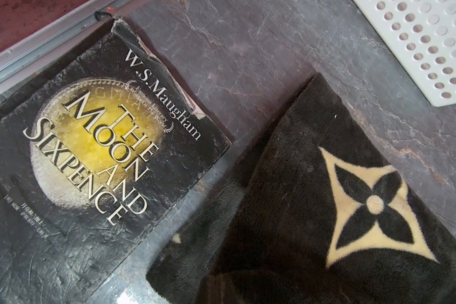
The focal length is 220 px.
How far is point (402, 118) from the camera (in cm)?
28.6
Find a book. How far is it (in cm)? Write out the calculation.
Pixel: (28, 218)
Endpoints: (3, 116), (127, 254)
Size in pixels = √((127 − 3)² + (254 − 116)²) = 186 px
Actual size ≈ 13.9 cm
Distance = focal length × actual size / size in pixels = 220 × 13.9 / 186 = 16.4 cm
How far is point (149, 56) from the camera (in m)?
0.196
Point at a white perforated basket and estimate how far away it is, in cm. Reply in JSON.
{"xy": [438, 10], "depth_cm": 22.5}
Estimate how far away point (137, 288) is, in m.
0.205
